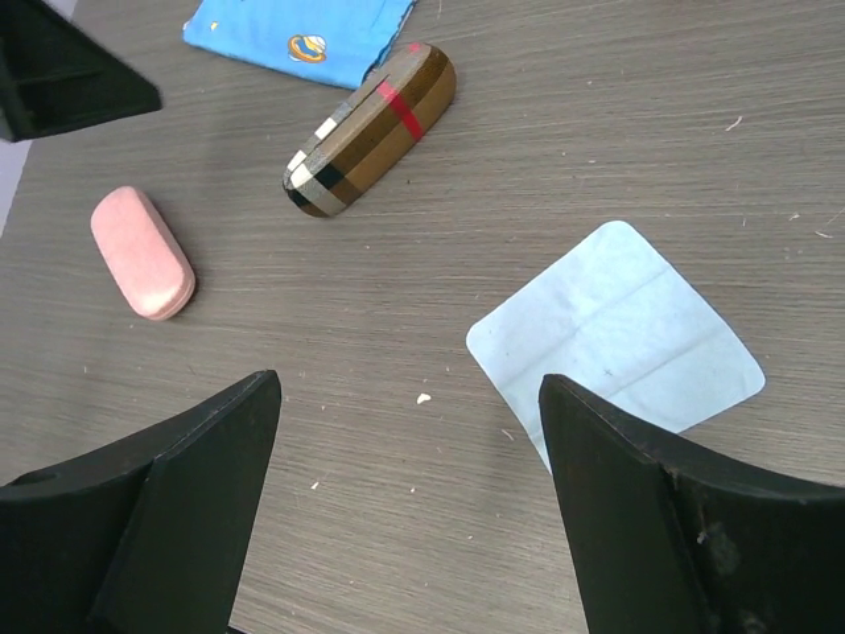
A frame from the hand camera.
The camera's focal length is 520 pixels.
Query: Measure the width of the pink case near column 145, row 258 from the image. Reply in plain English.
Result: To fit around the pink case near column 145, row 258, the fingers should spread 6.5 centimeters.
Query: Can you see whether the pink case near column 145, row 258 or the brown plaid case near column 403, row 98 is farther from the camera? Reply in plain English.
Result: Looking at the pink case near column 145, row 258 and the brown plaid case near column 403, row 98, the one further back is the pink case.
Query: How wide does the hand have to open to take the brown plaid case near column 403, row 98? Reply in plain English.
Result: The physical width of the brown plaid case near column 403, row 98 comes out to 5.9 centimeters.
Query: What's the end-to-end length of the brown plaid case near column 403, row 98? Reply in plain English.
Result: The longest side of the brown plaid case near column 403, row 98 is approximately 15.5 centimeters.
Query: Distance of the light blue cloth near column 318, row 40 from the lens? Reply in plain English.
Result: The estimated depth of the light blue cloth near column 318, row 40 from the camera is 48.5 centimeters.
